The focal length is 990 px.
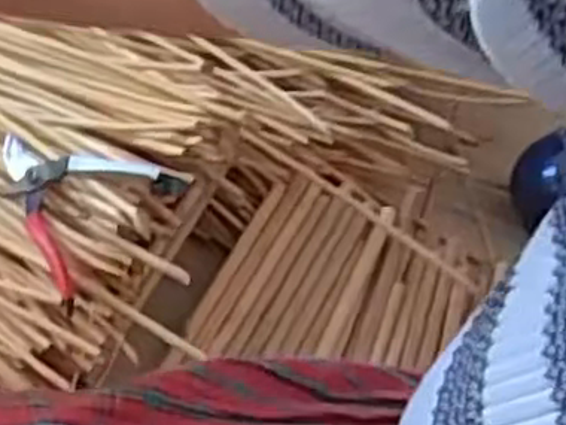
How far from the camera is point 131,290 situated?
0.940m

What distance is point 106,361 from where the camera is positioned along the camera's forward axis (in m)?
0.874

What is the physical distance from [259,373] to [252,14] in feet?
0.611

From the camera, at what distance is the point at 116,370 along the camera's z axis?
877 millimetres

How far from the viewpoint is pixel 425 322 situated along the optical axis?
1063 millimetres

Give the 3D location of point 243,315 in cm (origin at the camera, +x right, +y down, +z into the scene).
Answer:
(-4.2, 10.5, 102.2)

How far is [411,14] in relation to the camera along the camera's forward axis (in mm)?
312

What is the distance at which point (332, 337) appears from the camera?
1039mm

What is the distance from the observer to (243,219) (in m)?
1.082

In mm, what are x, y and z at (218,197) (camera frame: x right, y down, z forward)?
(-70, -16, 1057)

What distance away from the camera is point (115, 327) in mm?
893

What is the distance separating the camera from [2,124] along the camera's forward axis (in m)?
0.925

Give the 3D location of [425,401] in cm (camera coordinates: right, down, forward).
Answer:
(4.3, 5.9, 32.7)
